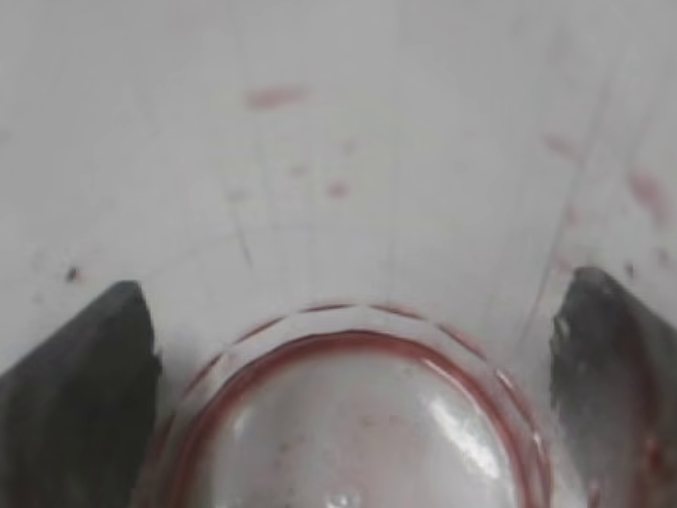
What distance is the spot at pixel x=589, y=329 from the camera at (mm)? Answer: 109 mm
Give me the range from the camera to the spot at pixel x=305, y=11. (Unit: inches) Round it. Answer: 7 in
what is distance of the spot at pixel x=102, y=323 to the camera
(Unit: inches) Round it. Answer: 4 in
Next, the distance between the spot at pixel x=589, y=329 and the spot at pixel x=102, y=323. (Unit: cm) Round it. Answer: 7 cm
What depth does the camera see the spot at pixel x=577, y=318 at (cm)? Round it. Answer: 11 cm
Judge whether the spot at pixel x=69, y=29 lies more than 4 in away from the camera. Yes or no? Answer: yes
